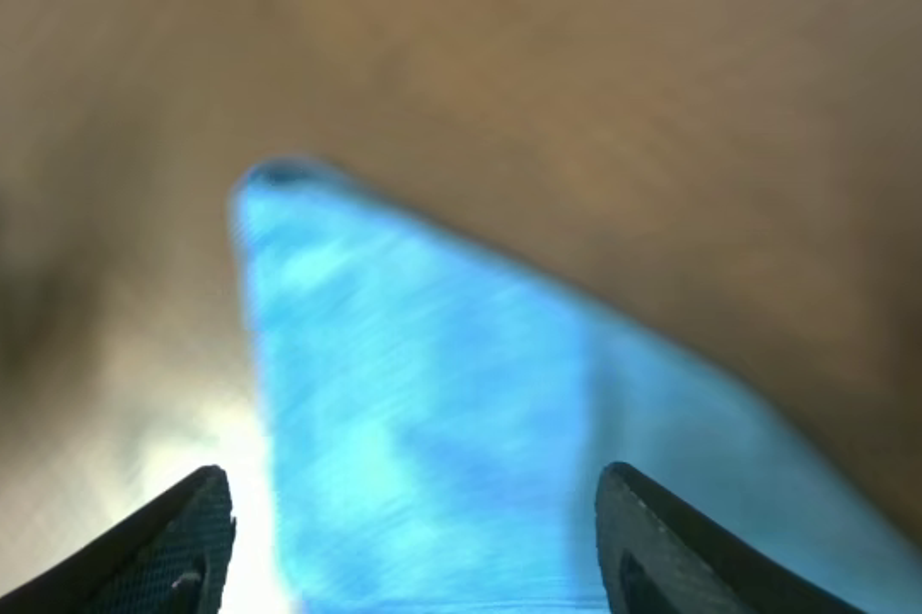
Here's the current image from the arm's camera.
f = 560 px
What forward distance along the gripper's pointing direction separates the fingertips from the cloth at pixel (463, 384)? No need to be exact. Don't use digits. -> fourteen centimetres
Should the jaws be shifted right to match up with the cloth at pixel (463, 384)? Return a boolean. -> true
